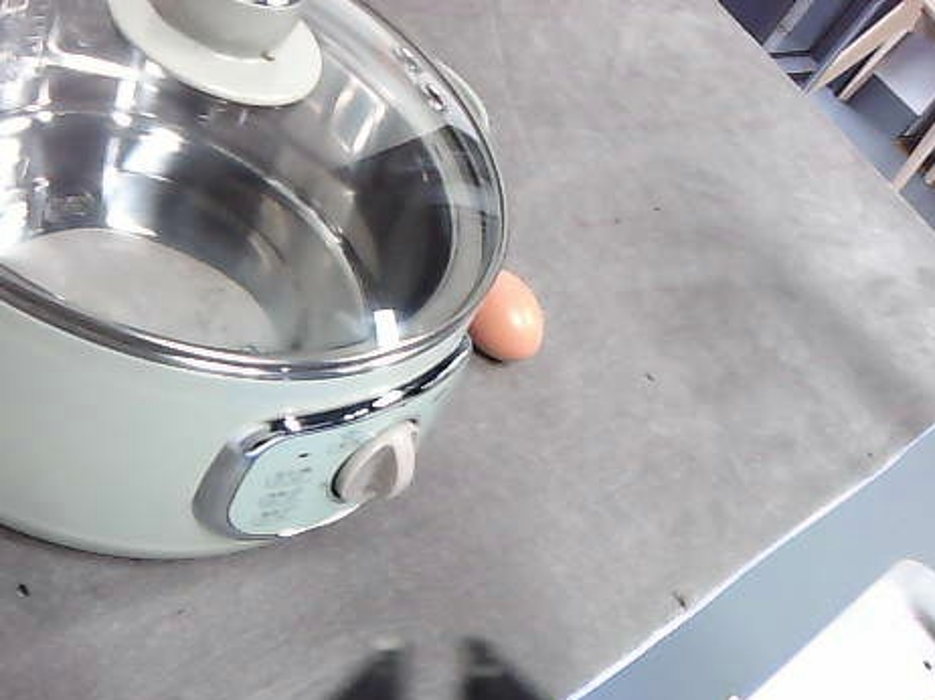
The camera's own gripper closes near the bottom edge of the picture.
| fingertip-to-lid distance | 37.0 cm. |
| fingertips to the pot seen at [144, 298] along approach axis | 31.7 cm. |
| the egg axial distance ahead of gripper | 40.2 cm. |
